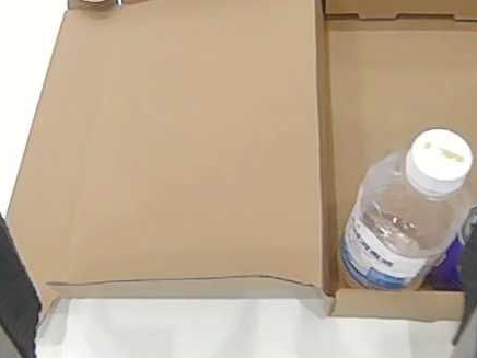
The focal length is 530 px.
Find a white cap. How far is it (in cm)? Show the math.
Pixel: (441, 159)
Edge pixels: (423, 193), (453, 132)
Size in the image = sqrt((453 - 423)^2 + (193 - 132)^2) = 68 px
True size ≈ 3.4 cm
Distance = focal length * true size / size in the image = 530 * 3.4 / 68 = 26.5 cm
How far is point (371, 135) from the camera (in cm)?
47.4
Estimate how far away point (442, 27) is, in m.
0.524
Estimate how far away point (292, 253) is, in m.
0.363
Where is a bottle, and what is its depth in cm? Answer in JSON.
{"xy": [411, 203], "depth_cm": 28.6}
